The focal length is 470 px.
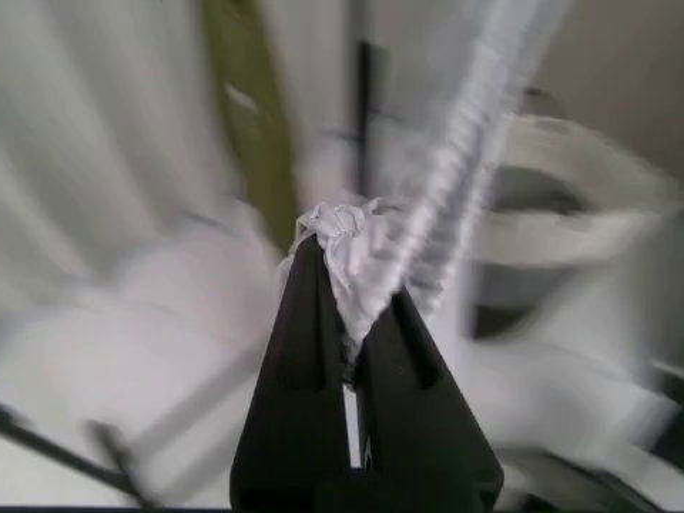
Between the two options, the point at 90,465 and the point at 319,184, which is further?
the point at 319,184

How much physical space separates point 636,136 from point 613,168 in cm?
57.5

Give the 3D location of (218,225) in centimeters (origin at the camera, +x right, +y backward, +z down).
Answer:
(-40.7, -148.6, -10.0)

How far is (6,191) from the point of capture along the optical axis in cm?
103.6

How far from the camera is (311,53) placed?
1.417 meters

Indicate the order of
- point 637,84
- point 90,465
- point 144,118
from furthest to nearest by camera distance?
point 637,84, point 144,118, point 90,465

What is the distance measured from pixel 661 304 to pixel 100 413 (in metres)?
1.480

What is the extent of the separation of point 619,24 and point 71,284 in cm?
173.3

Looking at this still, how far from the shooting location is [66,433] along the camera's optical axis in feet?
3.539

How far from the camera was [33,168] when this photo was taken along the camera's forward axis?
104.6 centimetres

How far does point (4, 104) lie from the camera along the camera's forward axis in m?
0.935

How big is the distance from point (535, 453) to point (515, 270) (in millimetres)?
421

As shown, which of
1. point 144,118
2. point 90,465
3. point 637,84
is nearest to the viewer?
point 90,465

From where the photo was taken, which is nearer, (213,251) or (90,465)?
(90,465)

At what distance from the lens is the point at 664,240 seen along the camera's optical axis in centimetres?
143.0

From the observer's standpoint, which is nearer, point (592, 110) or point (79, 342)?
point (79, 342)

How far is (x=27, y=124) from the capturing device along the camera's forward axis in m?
0.994

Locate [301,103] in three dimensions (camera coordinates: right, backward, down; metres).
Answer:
(-0.138, -1.515, -0.502)

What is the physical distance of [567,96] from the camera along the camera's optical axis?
153.8 centimetres

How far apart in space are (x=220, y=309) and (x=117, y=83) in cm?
64.4

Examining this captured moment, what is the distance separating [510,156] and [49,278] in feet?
4.222

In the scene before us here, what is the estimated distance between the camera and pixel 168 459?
3.426 ft

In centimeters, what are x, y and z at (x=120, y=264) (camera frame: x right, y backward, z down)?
(-69.8, -138.9, 2.5)
